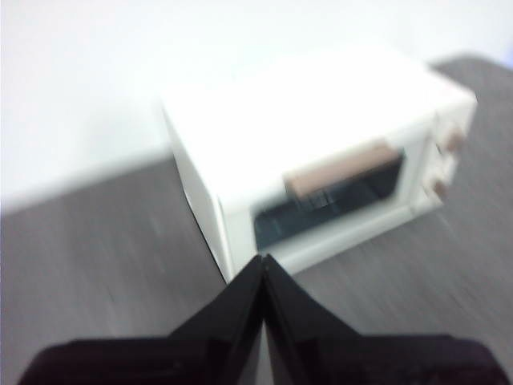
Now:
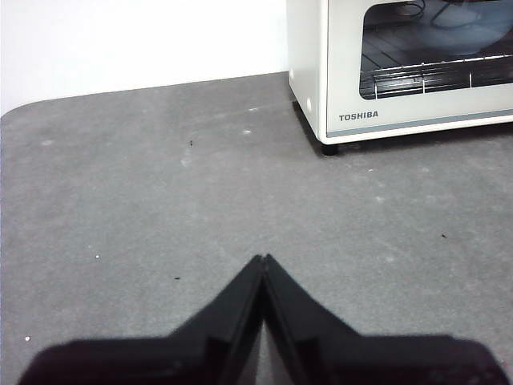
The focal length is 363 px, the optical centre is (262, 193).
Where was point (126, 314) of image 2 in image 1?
out of view
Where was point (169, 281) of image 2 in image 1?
out of view
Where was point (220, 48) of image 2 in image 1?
[105, 152]
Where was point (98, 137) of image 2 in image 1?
[7, 298]
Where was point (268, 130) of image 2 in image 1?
[176, 256]
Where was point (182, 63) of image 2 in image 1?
[67, 173]
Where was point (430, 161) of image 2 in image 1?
[310, 279]
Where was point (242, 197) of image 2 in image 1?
hidden
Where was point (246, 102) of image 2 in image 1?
[146, 213]
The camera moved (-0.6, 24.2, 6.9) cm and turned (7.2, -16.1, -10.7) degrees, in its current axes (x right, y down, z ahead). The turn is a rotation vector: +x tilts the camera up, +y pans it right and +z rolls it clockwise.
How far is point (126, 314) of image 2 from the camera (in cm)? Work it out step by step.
Match in image 1: out of view, so can't triangulate
Depth: about 26.0 cm
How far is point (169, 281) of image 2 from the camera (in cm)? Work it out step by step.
Match in image 1: out of view, so can't triangulate
Depth: about 28.1 cm
